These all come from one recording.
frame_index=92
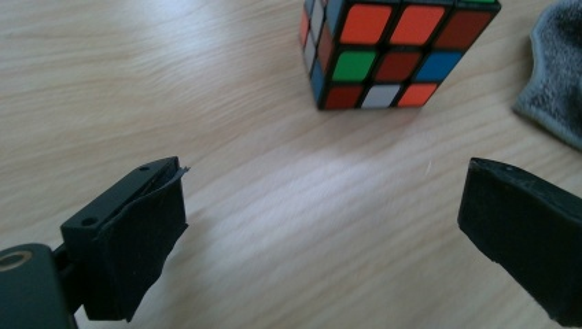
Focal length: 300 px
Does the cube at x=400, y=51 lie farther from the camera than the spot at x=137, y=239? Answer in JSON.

{"value": true}

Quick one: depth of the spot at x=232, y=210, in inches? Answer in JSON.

{"value_in": 4.5}

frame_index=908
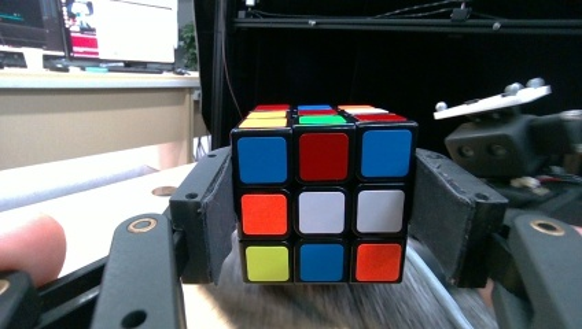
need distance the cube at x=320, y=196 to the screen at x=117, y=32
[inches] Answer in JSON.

{"value_in": 85.9}

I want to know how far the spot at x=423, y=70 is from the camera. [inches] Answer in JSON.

{"value_in": 44.6}

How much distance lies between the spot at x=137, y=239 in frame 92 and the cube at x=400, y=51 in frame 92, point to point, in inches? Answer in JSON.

{"value_in": 4.4}

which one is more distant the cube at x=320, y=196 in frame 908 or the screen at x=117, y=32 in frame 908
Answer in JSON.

{"value": "screen"}

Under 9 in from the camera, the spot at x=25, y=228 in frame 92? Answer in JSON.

{"value": true}

